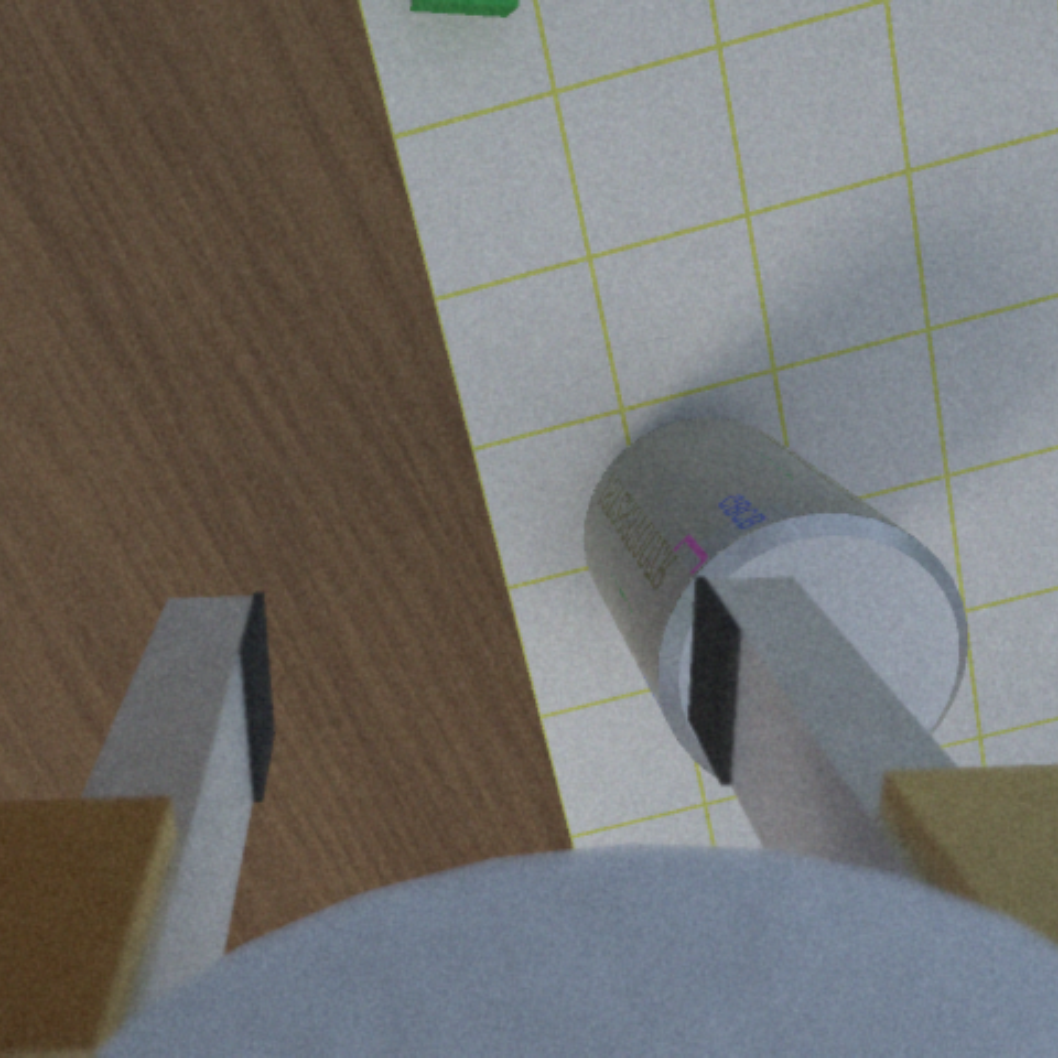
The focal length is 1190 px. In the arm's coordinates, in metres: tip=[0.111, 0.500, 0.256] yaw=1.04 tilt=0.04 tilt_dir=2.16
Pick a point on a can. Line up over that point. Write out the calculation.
Can: at (763, 525)
Where the gripper would land: (414, 364)
Gap right in the image ≈ 0.075 m
Gap up in the image ≈ -0.021 m
Image right, in the arm's axes = (cos(yaw), sin(yaw)) = (cos(1.04), sin(1.04)) = (0.506, 0.862)
Image up, in the arm's axes = (-sin(yaw), cos(yaw)) = (-0.862, 0.506)
Move = gap right * image right + gap up * image up = 0.075 * (0.506, 0.862) + (-0.021) * (-0.862, 0.506) = (0.056, 0.054) m
Goal = tip + move = (0.111, 0.500) + (0.056, 0.054) = (0.167, 0.554) m
Length of the move = sqrt(0.056^2 + 0.054^2) = 0.078 m
Lined up to begin with (within 0.02 m)? 0.078 >= 0.02, so no
